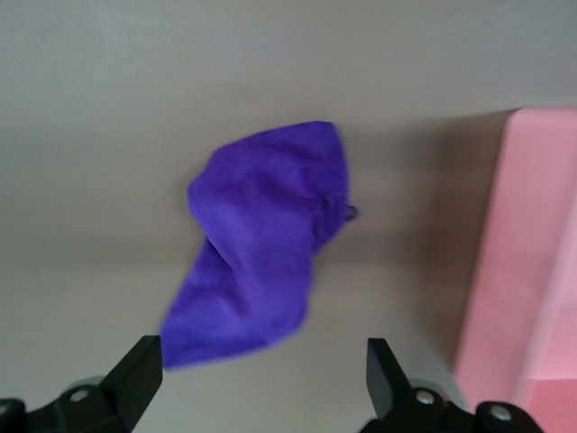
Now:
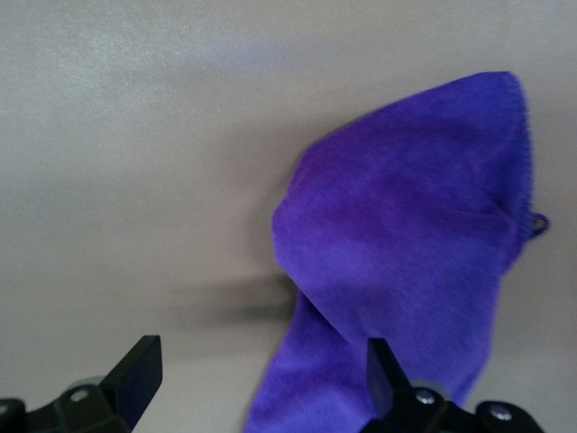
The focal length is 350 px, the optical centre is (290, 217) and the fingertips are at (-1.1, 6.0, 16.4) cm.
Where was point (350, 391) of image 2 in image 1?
[230, 299]
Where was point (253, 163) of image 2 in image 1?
[184, 152]
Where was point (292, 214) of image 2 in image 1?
[198, 185]
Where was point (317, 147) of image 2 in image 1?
[220, 149]
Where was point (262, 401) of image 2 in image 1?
[177, 303]
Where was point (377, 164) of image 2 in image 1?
[251, 164]
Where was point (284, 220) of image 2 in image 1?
[194, 188]
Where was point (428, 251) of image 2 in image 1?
[270, 216]
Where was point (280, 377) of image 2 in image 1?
[190, 288]
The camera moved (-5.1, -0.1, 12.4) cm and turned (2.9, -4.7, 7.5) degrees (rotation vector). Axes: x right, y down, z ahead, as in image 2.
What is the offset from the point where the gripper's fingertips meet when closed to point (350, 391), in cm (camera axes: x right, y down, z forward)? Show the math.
In image 1: (230, 299)
Lens distortion: small
Corrected for the turn = (230, 299) rotated by (-2.9, 4.7, -7.5) degrees = (271, 322)
Disparity in x = 271 - 350 = -79 px
Pixels from centre = 271 - 290 = -19 px
Depth = (focal length * move right - pixels from centre * move ahead) / disparity = (350 * (-5.1) - (-19) * 12.4) / (-79) = (-1785 - (-235.6)) / (-79) = -1549.4 / (-79) = 19.6 cm
Right of the camera = (x - centre x) * depth / focal length = (350 - 290) * 19.6 / 350 = 3.4 cm
Down from the camera = (y - centre y) * depth / focal length = (391 - 217) * 19.6 / 350 = 9.7 cm
From the fingertips = (right, down, depth) - fingertips = (3.4, 9.7, 19.6) - (-1.1, 6.0, 16.4) = (4.5, 3.7, 3.2) cm
Would closing now pinch that exact spot? no
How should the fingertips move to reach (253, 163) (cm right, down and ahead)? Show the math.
In image 1: (184, 152)
Lens distortion: small
Corrected for the turn = (184, 152) rotated by (-2.9, 4.7, -7.5) degrees = (209, 183)
Disparity in x = 209 - 253 = -44 px
Pixels from centre = 209 - 290 = -81 px
Depth = (focal length * move right - pixels from centre * move ahead) / disparity = (350 * (-5.1) - (-81) * 12.4) / (-44) = (-1785 - (-1004.4)) / (-44) = -780.6 / (-44) = 17.7 cm
Right of the camera = (x - centre x) * depth / focal length = (253 - 290) * 17.7 / 350 = -1.9 cm
Down from the camera = (y - centre y) * depth / focal length = (163 - 217) * 17.7 / 350 = -2.7 cm
From the fingertips = (right, down, depth) - fingertips = (-1.9, -2.7, 17.7) - (-1.1, 6.0, 16.4) = (-0.8, -8.7, 1.3) cm
Would closing now pinch that exact spot? no
